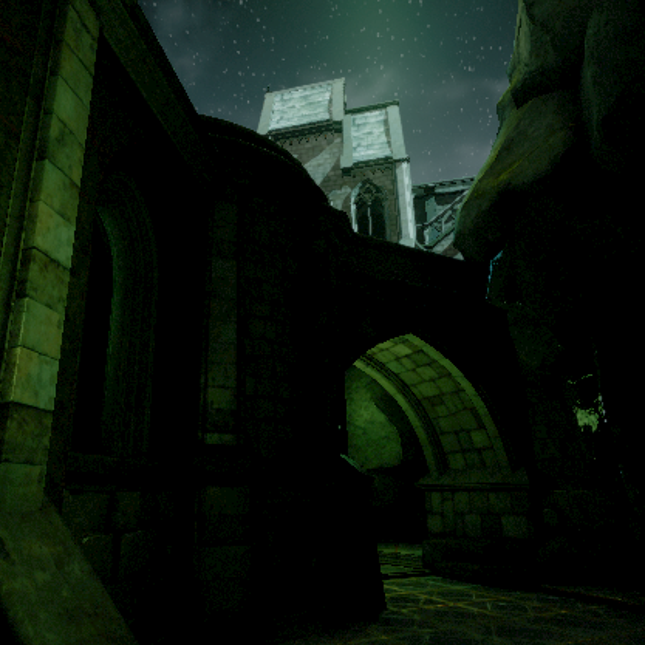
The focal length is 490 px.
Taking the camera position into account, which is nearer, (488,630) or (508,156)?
(488,630)

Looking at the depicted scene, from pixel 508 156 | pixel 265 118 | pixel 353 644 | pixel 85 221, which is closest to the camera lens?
pixel 85 221

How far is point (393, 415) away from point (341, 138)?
21.1m

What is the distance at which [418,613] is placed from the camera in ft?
26.3

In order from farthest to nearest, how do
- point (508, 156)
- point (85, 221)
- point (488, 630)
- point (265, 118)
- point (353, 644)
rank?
point (265, 118) → point (508, 156) → point (488, 630) → point (353, 644) → point (85, 221)

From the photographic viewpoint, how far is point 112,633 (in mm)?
3127

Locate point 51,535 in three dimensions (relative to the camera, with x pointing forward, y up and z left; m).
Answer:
(3.37, -1.57, 2.00)

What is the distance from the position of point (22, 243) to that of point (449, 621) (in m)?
7.72

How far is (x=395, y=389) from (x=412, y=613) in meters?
8.30

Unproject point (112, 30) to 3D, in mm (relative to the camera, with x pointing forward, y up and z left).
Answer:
(5249, 3143, 2286)

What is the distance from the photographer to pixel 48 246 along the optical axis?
3.89 m

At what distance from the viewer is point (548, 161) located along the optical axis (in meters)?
11.1

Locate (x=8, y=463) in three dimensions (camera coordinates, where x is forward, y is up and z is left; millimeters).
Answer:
(3218, -991, 2224)

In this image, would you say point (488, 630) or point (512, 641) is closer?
point (512, 641)

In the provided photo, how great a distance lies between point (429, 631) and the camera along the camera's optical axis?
22.7 ft

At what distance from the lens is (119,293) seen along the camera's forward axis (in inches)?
263

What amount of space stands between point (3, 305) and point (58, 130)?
1.69 metres

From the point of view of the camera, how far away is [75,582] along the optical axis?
3.20 m

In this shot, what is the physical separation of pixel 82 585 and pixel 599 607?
29.2ft

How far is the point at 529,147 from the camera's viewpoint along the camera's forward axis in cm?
1228

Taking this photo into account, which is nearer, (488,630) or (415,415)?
(488,630)

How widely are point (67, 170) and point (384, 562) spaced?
12880 millimetres

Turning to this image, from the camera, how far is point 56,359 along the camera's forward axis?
12.6 feet
